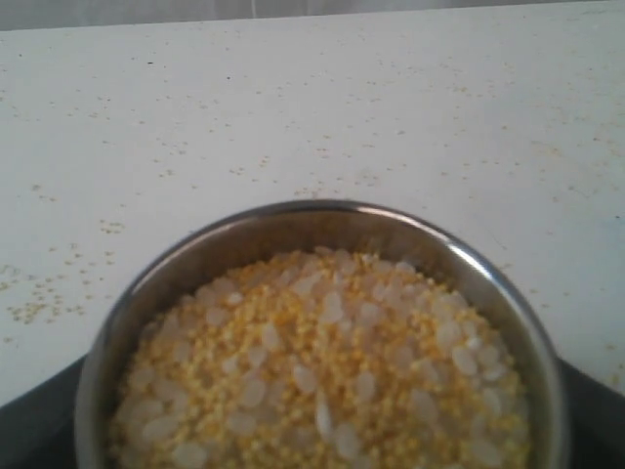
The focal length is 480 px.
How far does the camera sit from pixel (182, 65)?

32.6 centimetres.

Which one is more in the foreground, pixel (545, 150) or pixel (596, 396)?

Pixel (596, 396).

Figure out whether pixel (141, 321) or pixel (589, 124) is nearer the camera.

Pixel (141, 321).

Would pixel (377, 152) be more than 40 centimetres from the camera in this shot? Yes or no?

No.

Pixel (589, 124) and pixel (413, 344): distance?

24.2 centimetres.

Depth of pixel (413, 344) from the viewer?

7.9 centimetres.

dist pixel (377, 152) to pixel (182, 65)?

16.2 centimetres.

